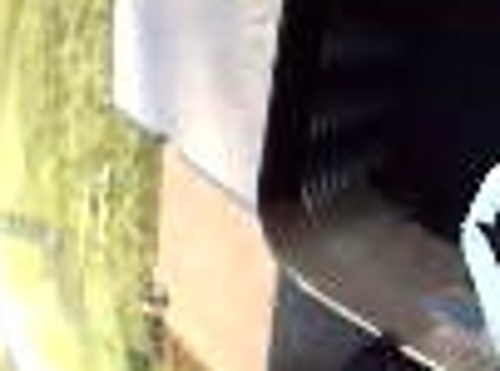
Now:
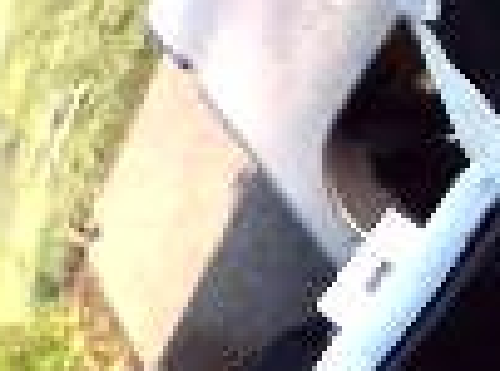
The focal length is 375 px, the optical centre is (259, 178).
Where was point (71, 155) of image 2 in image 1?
[118, 235]
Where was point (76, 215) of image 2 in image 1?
[141, 288]
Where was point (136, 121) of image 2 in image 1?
[163, 184]
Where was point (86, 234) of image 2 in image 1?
[157, 303]
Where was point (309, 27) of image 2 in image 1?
[249, 65]
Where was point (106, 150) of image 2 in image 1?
[147, 221]
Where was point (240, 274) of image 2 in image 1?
[308, 298]
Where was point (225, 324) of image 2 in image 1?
[311, 349]
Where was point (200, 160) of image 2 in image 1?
[233, 202]
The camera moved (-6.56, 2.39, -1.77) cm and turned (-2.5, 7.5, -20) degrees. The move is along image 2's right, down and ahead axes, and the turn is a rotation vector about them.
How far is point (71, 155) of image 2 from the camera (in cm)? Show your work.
In image 1: (118, 235)
Lens distortion: too large to triangulate
Depth ~ 196.0 cm
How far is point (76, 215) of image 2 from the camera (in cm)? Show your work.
In image 1: (141, 288)
Lens distortion: too large to triangulate
Depth ~ 200.8 cm
